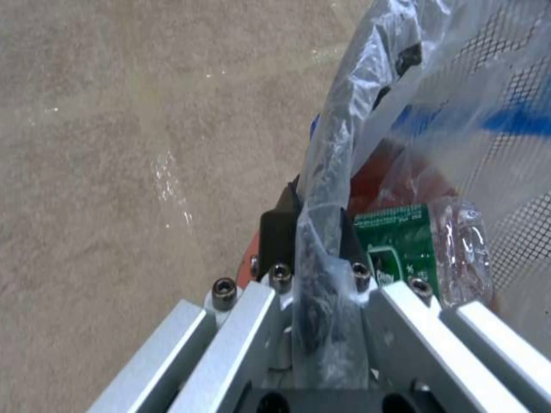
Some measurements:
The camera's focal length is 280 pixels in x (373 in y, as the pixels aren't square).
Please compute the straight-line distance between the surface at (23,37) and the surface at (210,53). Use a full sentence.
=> As the crow flies, the surface at (23,37) to the surface at (210,53) is 13.4 in.
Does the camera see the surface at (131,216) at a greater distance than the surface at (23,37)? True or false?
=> False
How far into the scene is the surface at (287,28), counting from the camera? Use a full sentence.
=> The range from the camera to the surface at (287,28) is 27.5 in.
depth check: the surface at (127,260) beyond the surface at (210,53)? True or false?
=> False
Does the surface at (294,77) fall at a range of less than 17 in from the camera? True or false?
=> False
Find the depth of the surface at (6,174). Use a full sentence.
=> From where the picture was taken, the surface at (6,174) is about 16.3 in away.
